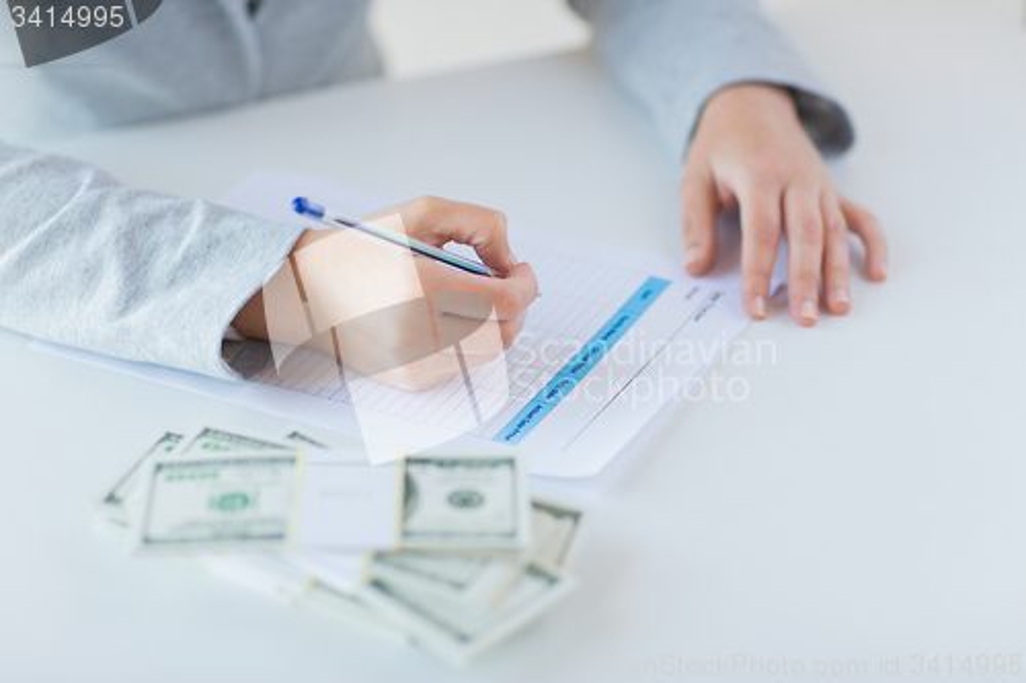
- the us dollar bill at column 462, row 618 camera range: 19 inches
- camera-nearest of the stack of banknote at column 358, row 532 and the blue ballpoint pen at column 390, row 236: The stack of banknote
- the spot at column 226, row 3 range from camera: 32 inches
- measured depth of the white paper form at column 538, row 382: 24 inches
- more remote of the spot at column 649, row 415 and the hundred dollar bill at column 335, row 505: The spot at column 649, row 415
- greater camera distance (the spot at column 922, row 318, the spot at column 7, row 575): The spot at column 922, row 318
